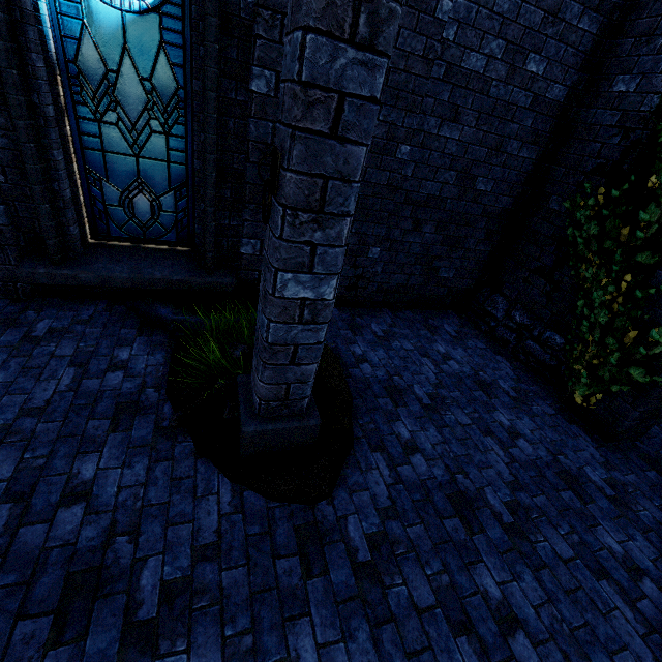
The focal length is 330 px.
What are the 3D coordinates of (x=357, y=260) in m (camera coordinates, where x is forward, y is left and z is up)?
(5.46, -0.44, 1.17)

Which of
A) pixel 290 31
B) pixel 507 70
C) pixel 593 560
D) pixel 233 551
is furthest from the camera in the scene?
pixel 507 70

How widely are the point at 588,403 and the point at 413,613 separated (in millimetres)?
3783

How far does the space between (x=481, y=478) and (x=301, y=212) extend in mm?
3198

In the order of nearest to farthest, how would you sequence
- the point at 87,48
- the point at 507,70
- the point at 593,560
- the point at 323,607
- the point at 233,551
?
the point at 323,607, the point at 233,551, the point at 593,560, the point at 87,48, the point at 507,70

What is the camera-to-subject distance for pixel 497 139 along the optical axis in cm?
496

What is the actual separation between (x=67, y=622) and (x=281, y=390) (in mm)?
1860

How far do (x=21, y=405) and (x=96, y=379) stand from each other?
2.01 feet

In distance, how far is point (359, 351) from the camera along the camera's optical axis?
16.1 feet

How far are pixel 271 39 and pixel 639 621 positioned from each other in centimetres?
629

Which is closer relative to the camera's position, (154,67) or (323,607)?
(323,607)

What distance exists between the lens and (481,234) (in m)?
5.89

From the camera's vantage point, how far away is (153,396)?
3.45 meters

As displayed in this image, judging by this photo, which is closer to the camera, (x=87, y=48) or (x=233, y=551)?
(x=233, y=551)

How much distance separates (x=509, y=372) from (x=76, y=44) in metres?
6.85

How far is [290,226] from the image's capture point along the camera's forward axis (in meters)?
1.99

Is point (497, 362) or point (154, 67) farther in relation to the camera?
point (497, 362)

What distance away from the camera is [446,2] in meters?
3.84

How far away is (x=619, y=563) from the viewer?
298 centimetres

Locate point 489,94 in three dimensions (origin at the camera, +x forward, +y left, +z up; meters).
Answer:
(4.57, -2.19, 3.26)

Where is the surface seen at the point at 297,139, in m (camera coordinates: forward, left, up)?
(1.75, 0.18, 1.01)

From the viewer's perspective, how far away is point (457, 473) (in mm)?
3436

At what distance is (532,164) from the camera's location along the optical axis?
538 centimetres
